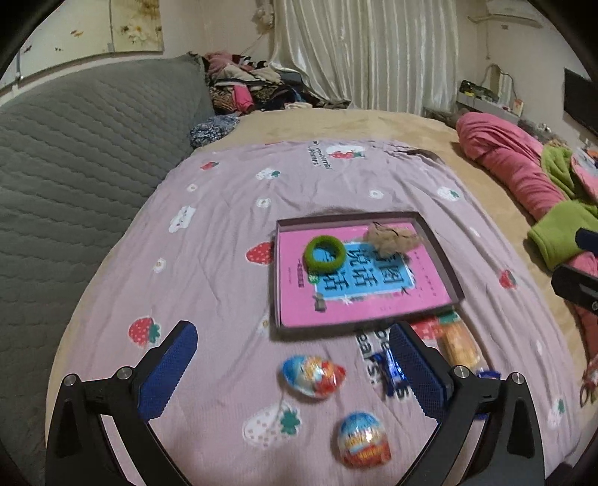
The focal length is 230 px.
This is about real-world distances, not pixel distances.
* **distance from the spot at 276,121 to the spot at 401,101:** 193.4 cm
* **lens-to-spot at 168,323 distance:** 32.3 cm
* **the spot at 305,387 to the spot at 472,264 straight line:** 38.9 cm
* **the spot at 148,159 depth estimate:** 68.9 cm
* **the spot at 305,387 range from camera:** 23.6 cm
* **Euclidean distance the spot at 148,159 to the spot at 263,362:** 82.5 cm
